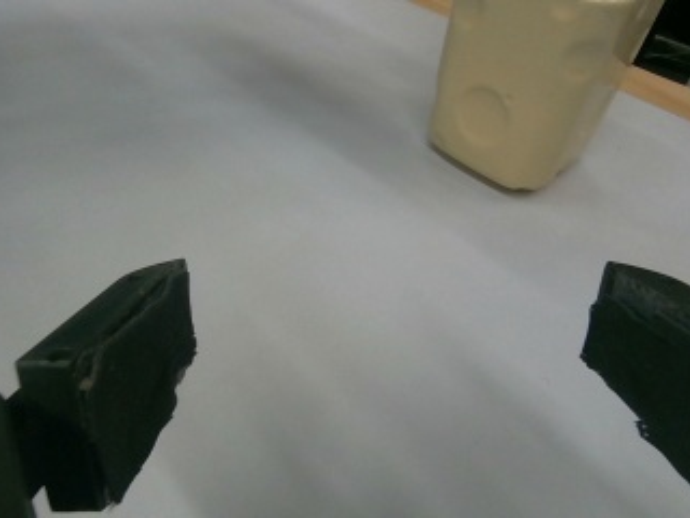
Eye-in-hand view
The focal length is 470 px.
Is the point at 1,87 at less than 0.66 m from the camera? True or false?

True.

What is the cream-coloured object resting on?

It is resting on a white surface.

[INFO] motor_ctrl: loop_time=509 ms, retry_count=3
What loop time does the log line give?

509 ms

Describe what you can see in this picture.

Your two dark gripper fingers are spread open over a white surface, with a cream-coloured object with round dimples standing near the top right.

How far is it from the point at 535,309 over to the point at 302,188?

0.139 m.

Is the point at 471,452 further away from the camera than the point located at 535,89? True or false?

False.

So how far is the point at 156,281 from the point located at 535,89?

0.203 m.

